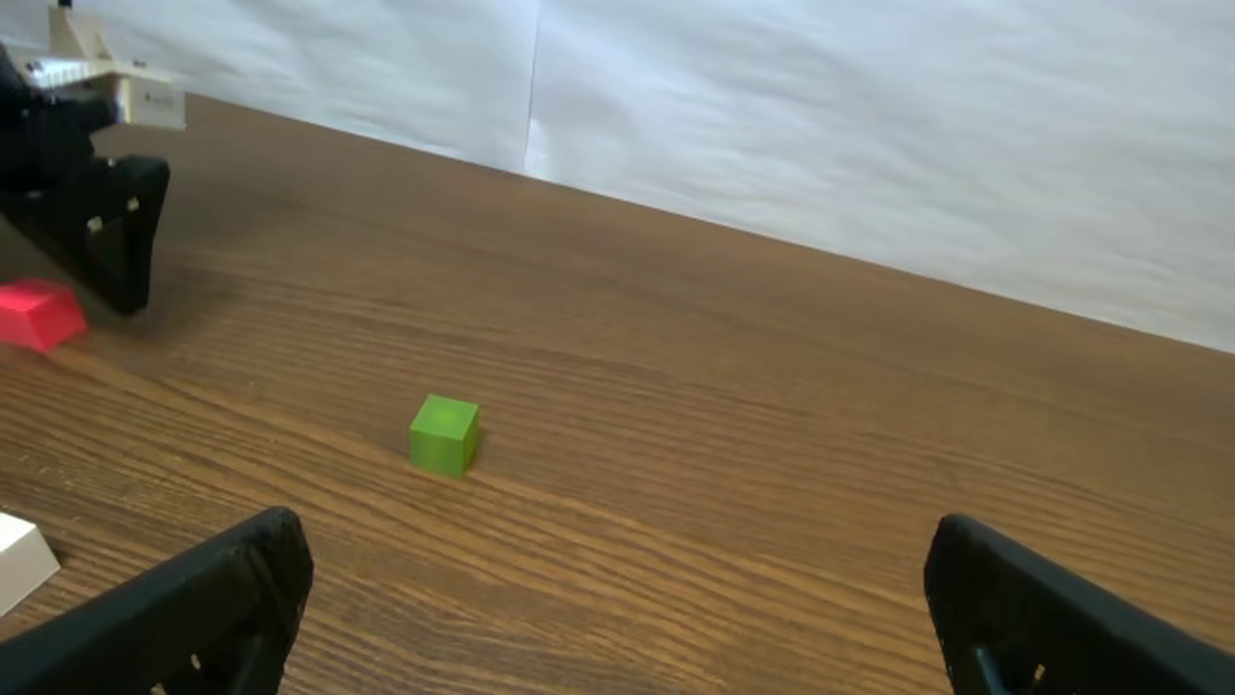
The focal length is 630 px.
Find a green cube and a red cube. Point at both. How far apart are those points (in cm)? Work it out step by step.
Green cube: pixel (444, 433), depth ≈ 30.5 cm
Red cube: pixel (41, 309), depth ≈ 32.9 cm
Gap in the image plane ≈ 22.7 cm
Depth gap = 32.9 - 30.5 = 2.4 cm
Distance = sqrt(gap in the image plane^2 + depth gap^2) = sqrt(22.7^2 + 2.4^2) = 22.8 cm
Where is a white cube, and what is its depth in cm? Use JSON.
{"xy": [27, 560], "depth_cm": 22.8}
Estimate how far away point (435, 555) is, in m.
0.273
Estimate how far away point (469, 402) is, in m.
0.358
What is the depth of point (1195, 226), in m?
0.527
